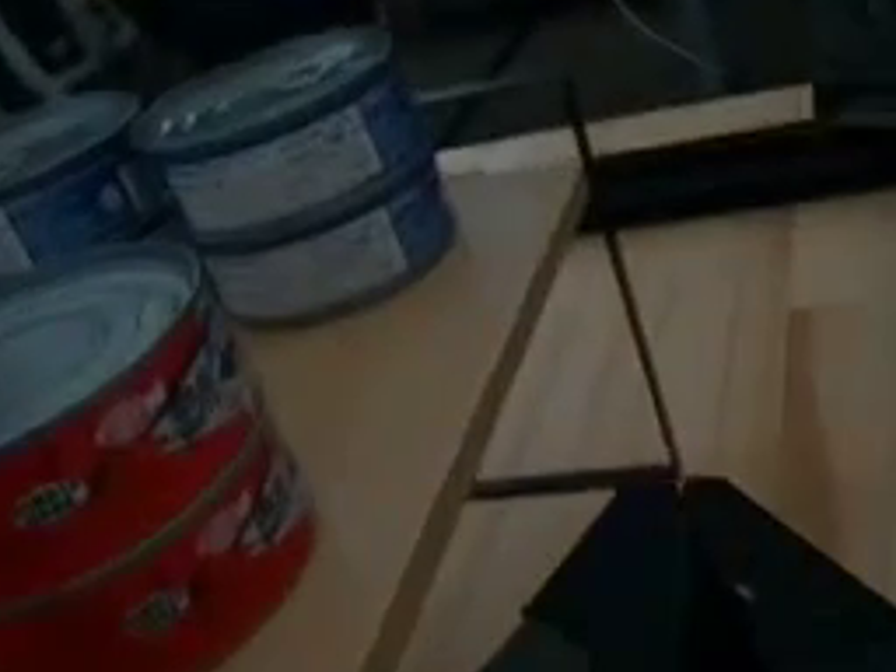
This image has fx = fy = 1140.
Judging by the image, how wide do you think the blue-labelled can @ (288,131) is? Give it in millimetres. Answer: 74 mm
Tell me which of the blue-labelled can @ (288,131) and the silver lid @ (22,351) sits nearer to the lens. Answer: the silver lid
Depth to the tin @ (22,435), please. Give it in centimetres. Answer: 18.9 cm
